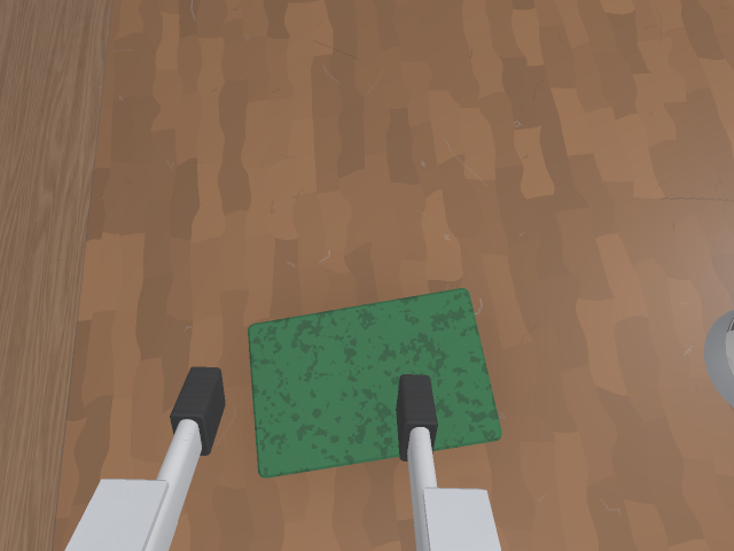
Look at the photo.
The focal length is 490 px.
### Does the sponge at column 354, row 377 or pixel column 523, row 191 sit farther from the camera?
pixel column 523, row 191

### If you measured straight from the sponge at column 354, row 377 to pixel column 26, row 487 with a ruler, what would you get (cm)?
about 129.0cm

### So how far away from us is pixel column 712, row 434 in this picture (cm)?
about 19.2cm

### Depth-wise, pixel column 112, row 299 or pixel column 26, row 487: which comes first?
pixel column 112, row 299

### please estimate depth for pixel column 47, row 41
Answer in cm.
about 155.8cm

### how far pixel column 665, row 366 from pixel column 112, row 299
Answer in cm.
about 24.5cm

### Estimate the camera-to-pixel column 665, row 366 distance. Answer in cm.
about 20.2cm

